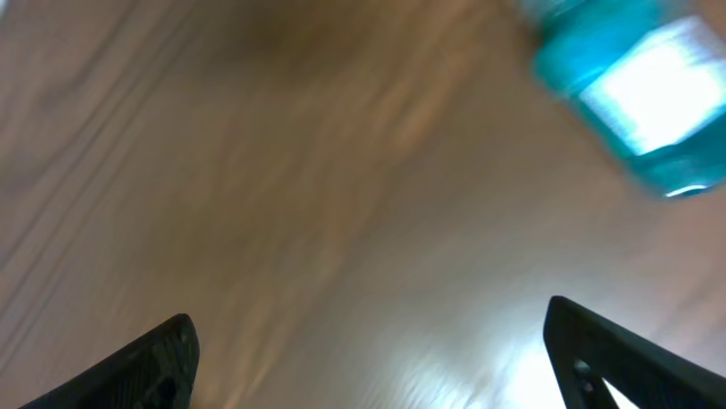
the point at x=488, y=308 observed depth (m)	0.28
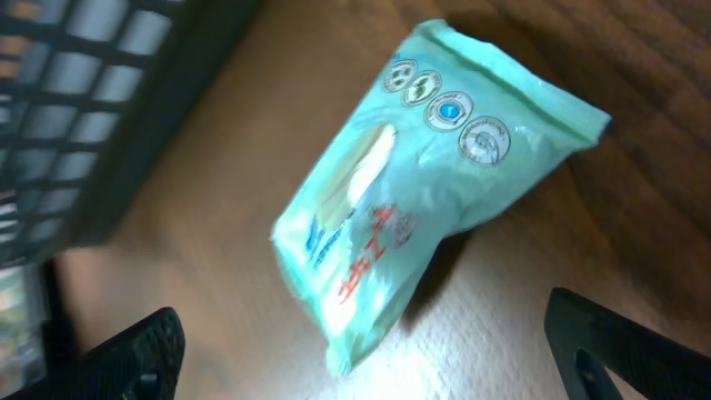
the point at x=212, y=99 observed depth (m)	0.25
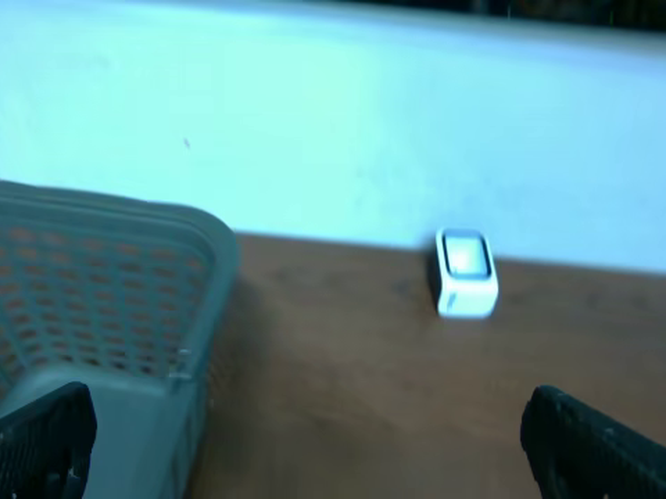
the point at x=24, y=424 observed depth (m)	0.07
